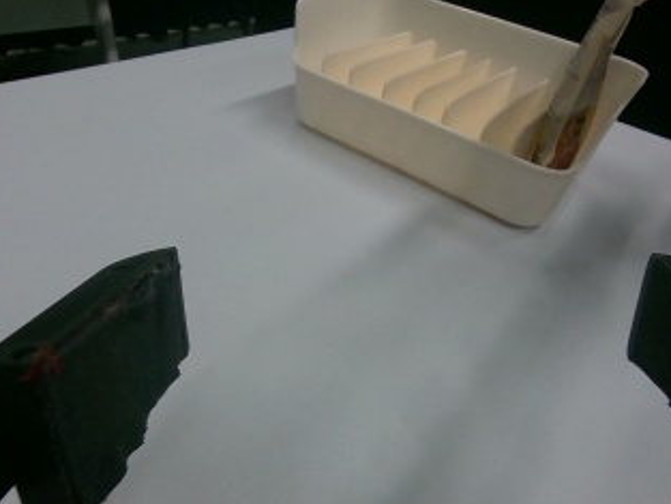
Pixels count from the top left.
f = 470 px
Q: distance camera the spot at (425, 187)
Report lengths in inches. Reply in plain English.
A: Measured from the camera, the spot at (425, 187) is 13.1 inches away.
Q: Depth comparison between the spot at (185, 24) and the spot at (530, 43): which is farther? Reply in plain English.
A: Of the spot at (185, 24) and the spot at (530, 43), the one with the larger depth is the spot at (185, 24).
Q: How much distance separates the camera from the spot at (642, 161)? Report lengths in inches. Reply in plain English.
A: The distance between the lens and the spot at (642, 161) is 16.4 inches.
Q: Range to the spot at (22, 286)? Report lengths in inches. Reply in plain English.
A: From where the picture was taken, the spot at (22, 286) is about 8.8 inches away.
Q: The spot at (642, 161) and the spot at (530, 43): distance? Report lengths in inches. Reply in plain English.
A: The distance from the spot at (642, 161) to the spot at (530, 43) is 6.6 inches.
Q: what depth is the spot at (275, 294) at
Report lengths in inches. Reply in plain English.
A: From the lens, the spot at (275, 294) is about 9.3 inches away.
